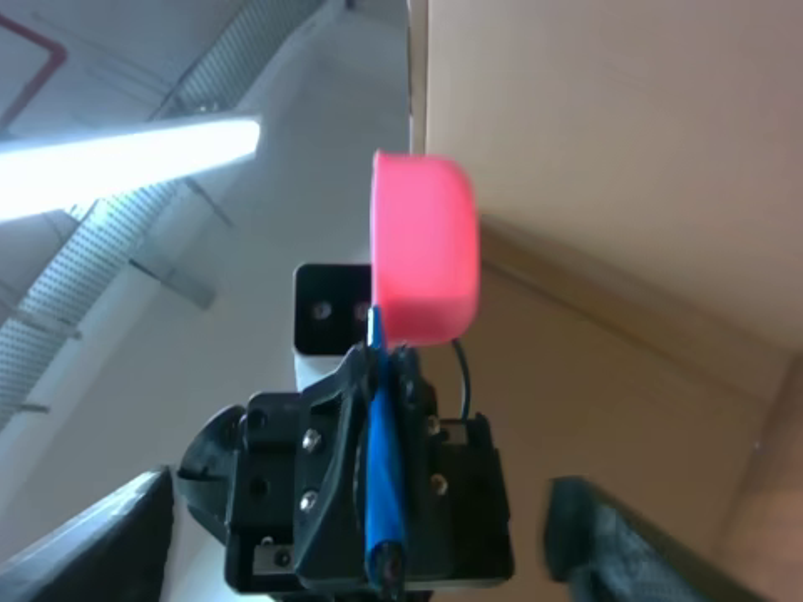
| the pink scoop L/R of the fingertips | right |
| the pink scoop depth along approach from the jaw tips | 3.9 inches |
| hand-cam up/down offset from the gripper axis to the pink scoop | up: 0.8 inches |
